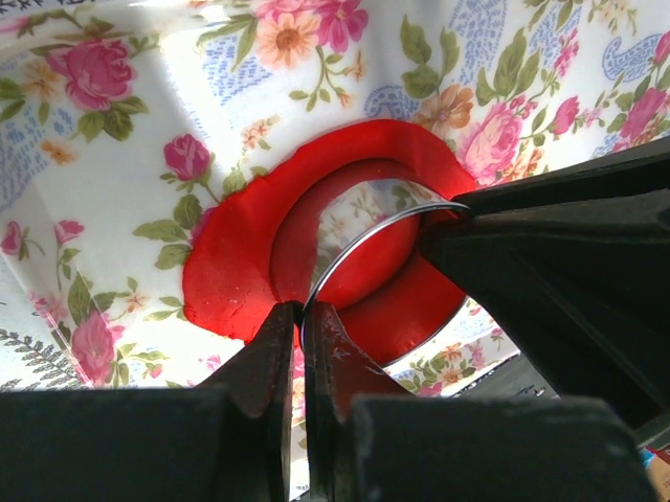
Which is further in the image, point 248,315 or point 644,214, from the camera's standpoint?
point 248,315

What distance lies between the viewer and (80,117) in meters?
0.105

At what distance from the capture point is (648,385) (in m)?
0.103

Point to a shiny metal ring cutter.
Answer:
[376, 222]

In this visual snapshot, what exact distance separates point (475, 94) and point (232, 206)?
0.093m

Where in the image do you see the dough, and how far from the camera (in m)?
(227, 266), 0.150 m

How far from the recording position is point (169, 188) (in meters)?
0.126

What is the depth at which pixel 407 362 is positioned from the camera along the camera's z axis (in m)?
0.251

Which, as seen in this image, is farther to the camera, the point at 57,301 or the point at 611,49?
the point at 611,49

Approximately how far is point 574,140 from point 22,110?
0.678 feet

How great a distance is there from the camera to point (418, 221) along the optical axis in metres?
0.165

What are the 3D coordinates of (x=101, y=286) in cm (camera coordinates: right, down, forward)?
(-7.1, 1.1, 13.3)

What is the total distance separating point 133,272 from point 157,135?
0.045 m

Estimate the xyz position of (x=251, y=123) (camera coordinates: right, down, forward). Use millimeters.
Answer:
(-24, -36, 126)

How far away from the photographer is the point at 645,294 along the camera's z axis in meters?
0.103

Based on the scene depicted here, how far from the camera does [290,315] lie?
12.4 cm

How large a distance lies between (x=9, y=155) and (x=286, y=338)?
3.03 inches

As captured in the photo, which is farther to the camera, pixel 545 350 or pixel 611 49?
pixel 611 49

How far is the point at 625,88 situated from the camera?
201 mm
